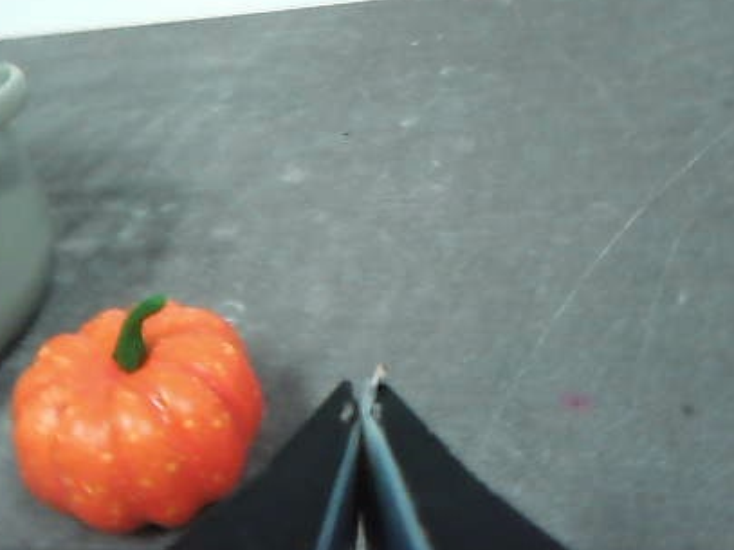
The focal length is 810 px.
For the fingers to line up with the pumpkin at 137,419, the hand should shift 6.9 cm to the left.
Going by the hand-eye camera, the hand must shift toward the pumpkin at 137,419 down.
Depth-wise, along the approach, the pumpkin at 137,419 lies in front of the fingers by 10.1 cm.
